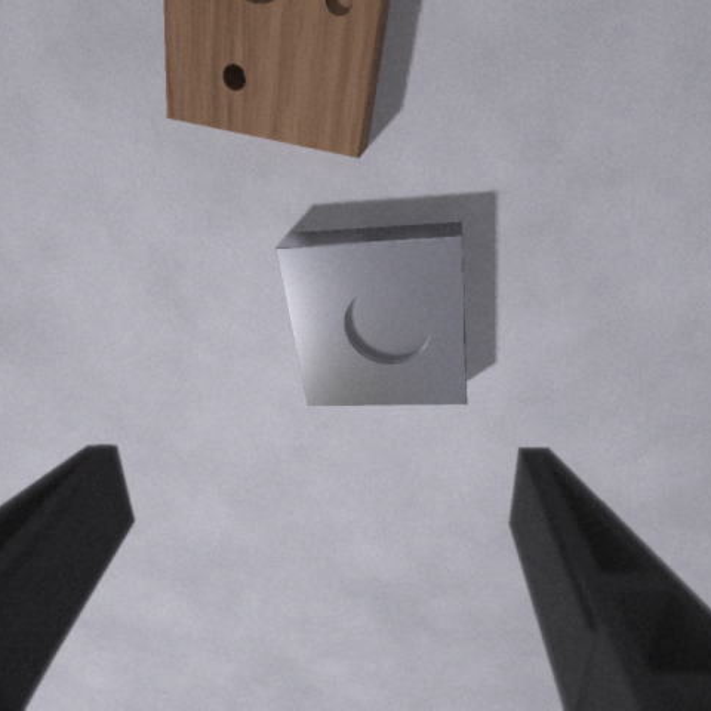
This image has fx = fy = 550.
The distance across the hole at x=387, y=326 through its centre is 0.033 m.
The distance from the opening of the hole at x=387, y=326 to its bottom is 0.004 m.
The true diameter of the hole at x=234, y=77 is 0.007 m.
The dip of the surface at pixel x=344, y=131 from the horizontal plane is 0°.
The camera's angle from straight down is 32°.
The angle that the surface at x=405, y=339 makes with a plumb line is 90°.
